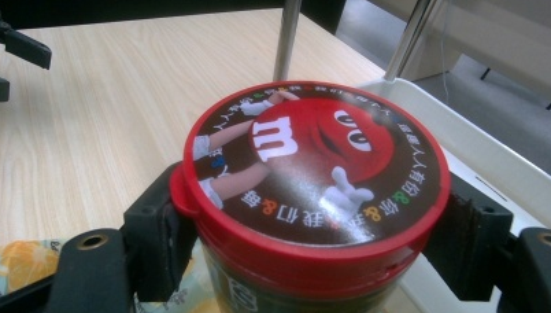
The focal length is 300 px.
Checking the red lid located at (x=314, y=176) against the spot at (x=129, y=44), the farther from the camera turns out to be the spot at (x=129, y=44).
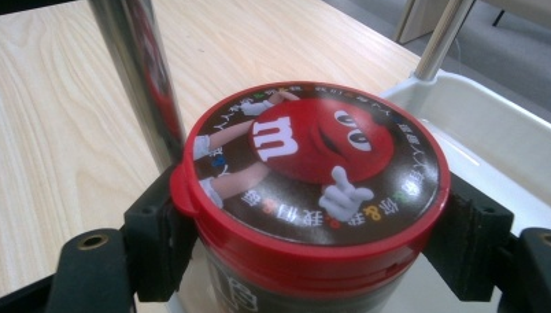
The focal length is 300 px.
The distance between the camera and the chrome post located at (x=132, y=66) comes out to 2.7 inches.
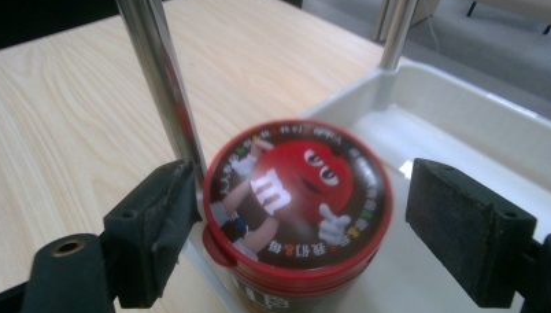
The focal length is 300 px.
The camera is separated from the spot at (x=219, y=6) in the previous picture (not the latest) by 15.3 inches.
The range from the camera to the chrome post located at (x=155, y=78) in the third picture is 3.8 inches.
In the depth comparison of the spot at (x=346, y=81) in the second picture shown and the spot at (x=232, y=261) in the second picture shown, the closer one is the spot at (x=232, y=261) in the second picture shown.
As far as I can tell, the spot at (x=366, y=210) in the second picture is 2.5 inches from the camera.
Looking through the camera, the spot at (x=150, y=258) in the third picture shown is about 2.6 inches away.
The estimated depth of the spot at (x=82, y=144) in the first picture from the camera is 12.4 inches.
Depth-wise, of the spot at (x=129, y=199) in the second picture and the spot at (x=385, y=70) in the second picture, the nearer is the spot at (x=129, y=199) in the second picture.
